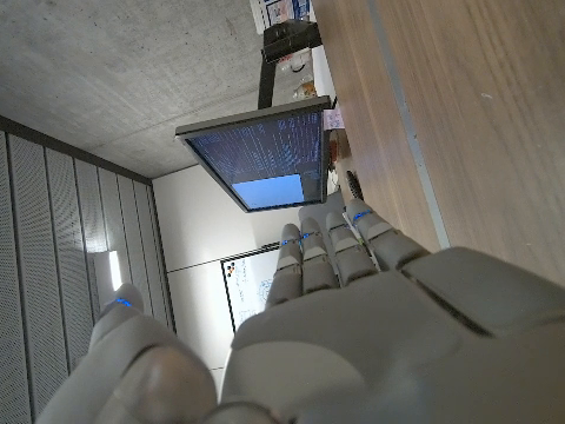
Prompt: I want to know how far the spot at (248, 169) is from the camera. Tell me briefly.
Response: The distance from the camera to the spot at (248, 169) is 0.812 m.

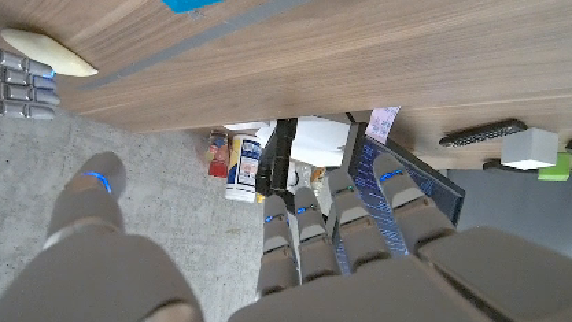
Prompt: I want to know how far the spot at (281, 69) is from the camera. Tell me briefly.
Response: The distance from the camera to the spot at (281, 69) is 0.430 m.

